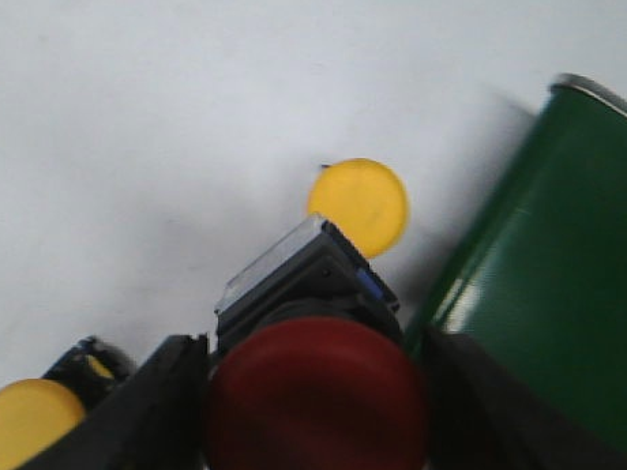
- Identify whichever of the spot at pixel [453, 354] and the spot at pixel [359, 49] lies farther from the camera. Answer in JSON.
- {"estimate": "spot at pixel [359, 49]"}
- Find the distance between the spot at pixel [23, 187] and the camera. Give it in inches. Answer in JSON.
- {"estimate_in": 12}
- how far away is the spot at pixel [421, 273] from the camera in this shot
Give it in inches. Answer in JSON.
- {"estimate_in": 13}
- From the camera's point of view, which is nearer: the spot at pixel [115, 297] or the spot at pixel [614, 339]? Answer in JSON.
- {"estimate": "spot at pixel [614, 339]"}
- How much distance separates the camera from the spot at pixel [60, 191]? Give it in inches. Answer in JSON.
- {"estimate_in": 12}
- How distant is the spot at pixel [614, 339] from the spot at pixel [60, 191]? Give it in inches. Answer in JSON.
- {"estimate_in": 10}
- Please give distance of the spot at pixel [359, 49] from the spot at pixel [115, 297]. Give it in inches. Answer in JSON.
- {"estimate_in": 6}
